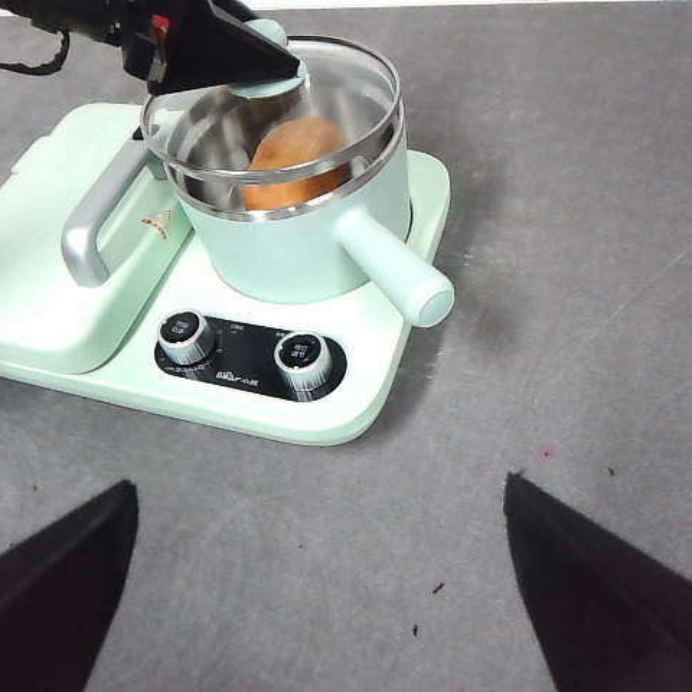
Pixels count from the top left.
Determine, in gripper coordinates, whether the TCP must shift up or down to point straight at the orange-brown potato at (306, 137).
Shift up.

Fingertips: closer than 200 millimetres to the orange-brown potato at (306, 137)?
No.

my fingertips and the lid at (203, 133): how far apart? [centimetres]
34.4 centimetres, roughly.

